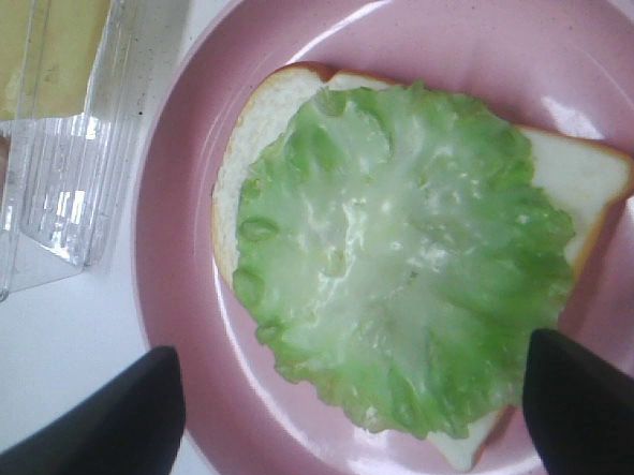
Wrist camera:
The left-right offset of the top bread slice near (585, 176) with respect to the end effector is 7 cm right.
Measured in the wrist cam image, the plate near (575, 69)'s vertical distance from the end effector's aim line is 6 cm up.
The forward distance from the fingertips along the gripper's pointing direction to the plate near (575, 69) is 6 cm.
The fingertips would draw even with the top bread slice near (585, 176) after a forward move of 4 cm.
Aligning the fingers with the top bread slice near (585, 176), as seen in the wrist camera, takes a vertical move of 4 cm up.
